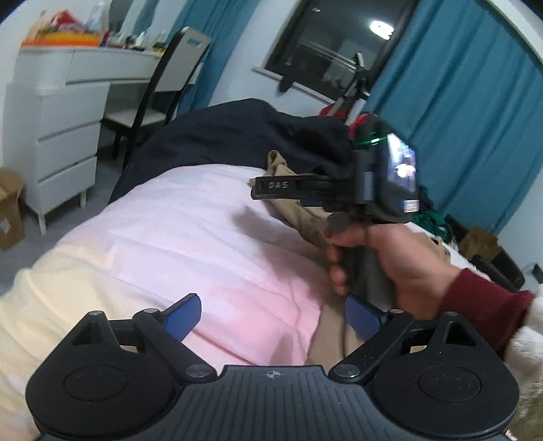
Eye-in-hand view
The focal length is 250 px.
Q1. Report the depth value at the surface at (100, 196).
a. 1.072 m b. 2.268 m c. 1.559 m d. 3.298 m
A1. a.

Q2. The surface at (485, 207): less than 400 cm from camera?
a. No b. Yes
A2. b.

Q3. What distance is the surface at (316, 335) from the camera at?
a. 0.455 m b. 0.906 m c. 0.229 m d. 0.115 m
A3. c.

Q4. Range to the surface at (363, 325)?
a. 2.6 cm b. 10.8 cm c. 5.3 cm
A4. b.

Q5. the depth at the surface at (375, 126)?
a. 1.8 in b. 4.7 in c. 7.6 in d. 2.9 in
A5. c.

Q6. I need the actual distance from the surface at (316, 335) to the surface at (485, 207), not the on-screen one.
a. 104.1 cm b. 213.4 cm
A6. b.

